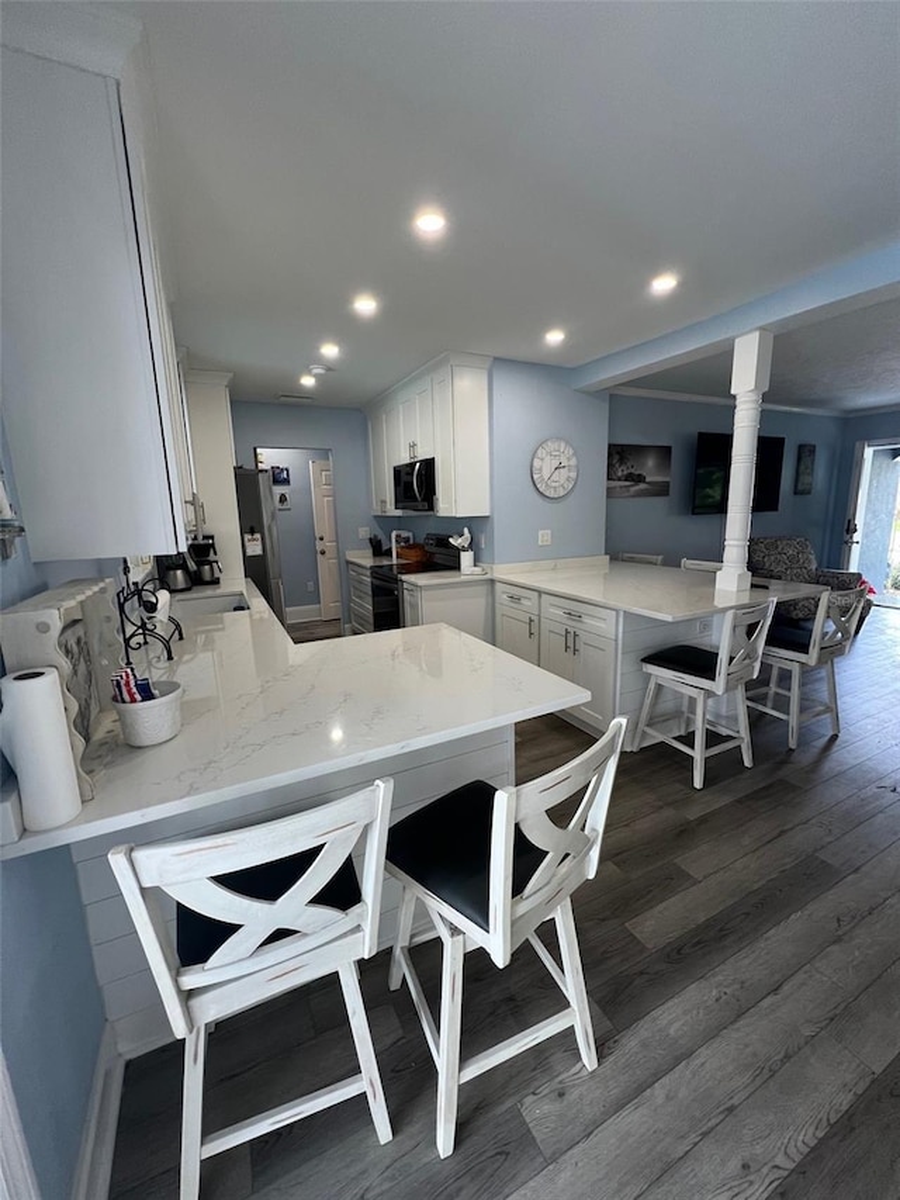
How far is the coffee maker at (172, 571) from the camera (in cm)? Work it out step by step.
Endpoints: (171, 554), (177, 593)
Physical span ≈ 27.5 cm
Apparent span = √((177 - 171)² + (593 - 554)²) = 39 px
Focal length ≈ 480 px
Depth = focal length · physical span / apparent span = 480 · 27.5 / 39 = 338.5 cm
